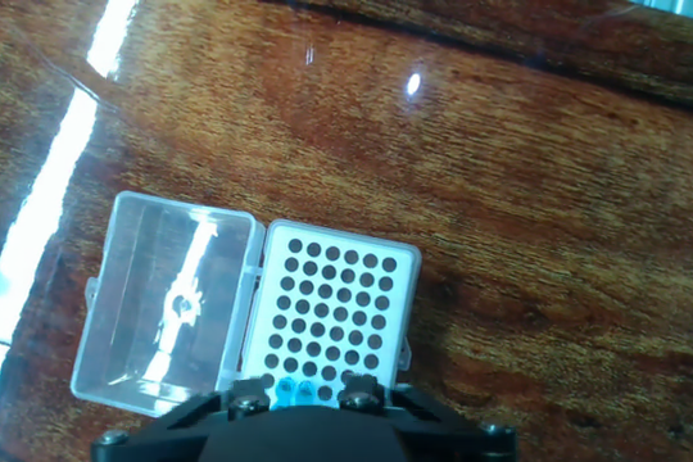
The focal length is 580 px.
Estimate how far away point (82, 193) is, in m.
0.378
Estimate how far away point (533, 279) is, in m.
0.367
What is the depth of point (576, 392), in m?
0.360
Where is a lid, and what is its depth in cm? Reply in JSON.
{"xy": [172, 288], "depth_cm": 37.0}
